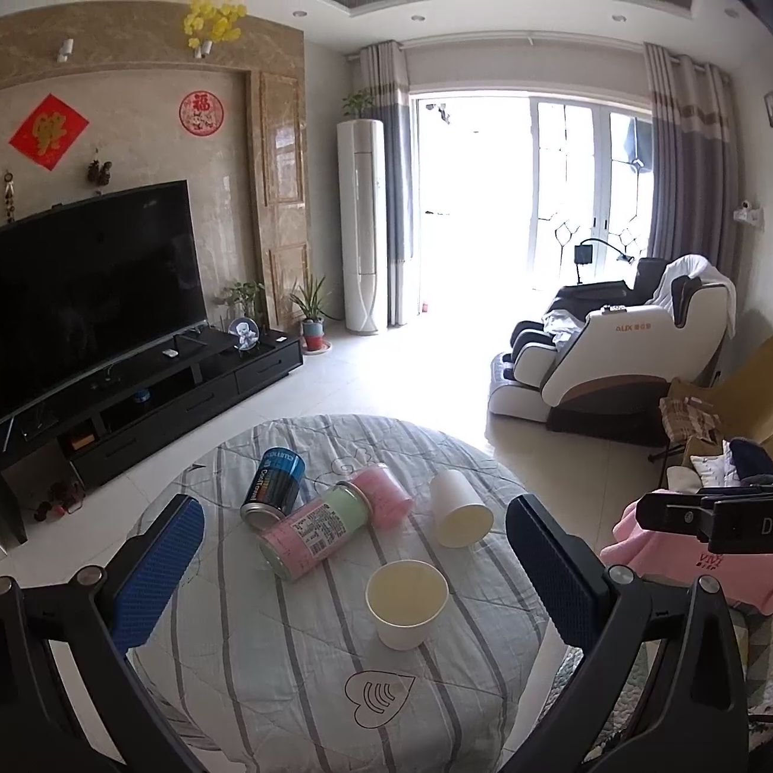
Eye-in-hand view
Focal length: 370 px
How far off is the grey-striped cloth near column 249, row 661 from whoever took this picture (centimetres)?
29.1cm

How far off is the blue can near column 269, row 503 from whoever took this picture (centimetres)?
42.8cm

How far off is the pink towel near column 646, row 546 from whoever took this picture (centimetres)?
55.8cm

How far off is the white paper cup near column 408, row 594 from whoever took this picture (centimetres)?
29.1cm

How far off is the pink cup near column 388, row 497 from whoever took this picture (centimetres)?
44.1cm

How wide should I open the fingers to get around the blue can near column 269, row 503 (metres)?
0.061m

